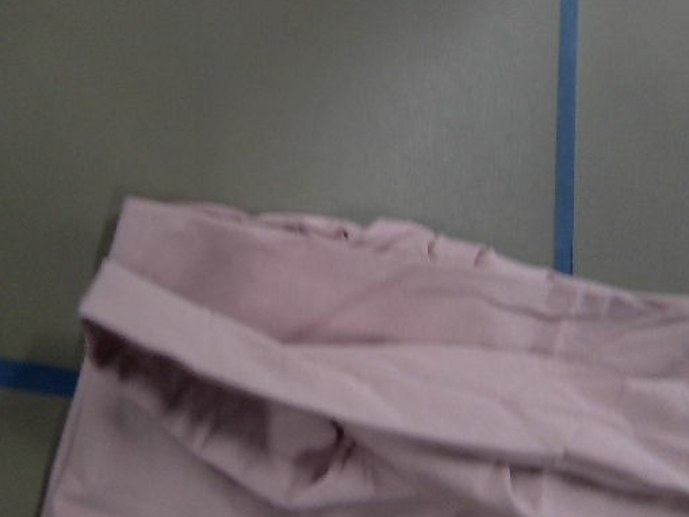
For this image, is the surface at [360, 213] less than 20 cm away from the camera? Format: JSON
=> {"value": false}
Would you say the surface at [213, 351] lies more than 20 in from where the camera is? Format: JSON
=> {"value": false}
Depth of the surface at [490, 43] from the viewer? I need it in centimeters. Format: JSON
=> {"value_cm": 29.9}
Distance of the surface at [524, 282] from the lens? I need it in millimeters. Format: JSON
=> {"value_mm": 262}
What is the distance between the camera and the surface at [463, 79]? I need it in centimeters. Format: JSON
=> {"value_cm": 28.9}
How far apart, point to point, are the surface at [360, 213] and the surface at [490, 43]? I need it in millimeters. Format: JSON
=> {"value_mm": 111}
